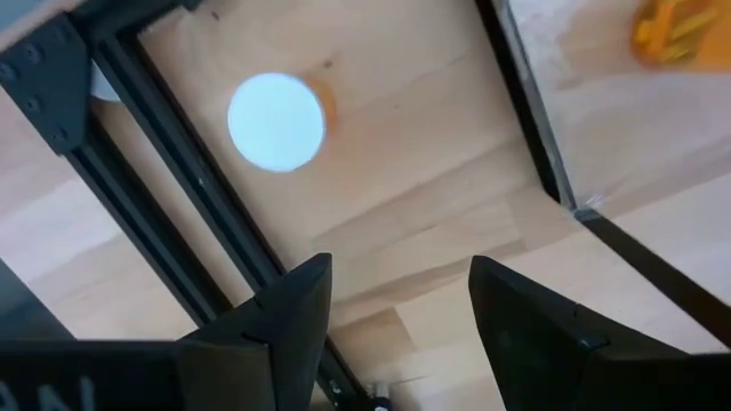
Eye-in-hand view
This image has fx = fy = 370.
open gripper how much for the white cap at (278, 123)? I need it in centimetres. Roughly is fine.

Approx. 5 cm.

